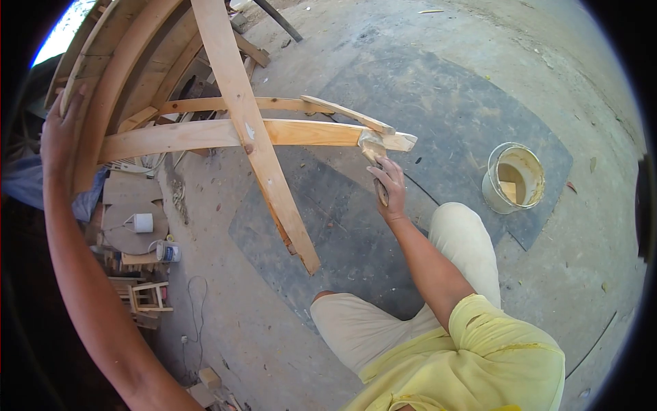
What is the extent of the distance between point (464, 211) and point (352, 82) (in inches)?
32.52

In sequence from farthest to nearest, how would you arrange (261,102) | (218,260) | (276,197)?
(218,260) → (261,102) → (276,197)

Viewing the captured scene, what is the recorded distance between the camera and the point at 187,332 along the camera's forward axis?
1.482 m

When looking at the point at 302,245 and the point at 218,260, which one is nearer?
the point at 302,245

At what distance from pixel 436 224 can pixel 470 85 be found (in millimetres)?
701

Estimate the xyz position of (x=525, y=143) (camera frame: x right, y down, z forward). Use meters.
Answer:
(0.754, -0.250, 0.521)

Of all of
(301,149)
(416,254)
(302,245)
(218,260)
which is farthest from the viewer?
(218,260)

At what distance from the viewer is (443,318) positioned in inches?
11.91

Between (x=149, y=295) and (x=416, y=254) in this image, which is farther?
(x=149, y=295)

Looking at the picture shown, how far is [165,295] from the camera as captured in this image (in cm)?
172.2

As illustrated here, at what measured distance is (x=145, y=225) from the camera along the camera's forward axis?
1.264 m

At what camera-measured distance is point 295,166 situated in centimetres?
99.8

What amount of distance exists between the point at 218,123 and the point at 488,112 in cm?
92.2

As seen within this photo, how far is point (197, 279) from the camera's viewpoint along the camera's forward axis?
1.289 metres

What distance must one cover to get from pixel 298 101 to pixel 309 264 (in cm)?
65.3

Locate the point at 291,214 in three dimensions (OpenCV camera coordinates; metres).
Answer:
(-0.084, 0.014, 0.484)

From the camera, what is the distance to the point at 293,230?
51.5 centimetres

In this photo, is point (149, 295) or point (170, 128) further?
point (149, 295)

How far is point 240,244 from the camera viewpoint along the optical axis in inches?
43.48

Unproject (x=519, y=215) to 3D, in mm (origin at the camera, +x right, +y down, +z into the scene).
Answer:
(671, 23, 524)

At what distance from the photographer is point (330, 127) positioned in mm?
443

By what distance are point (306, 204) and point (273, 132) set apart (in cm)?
56.2

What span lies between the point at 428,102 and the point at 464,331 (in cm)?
84.3
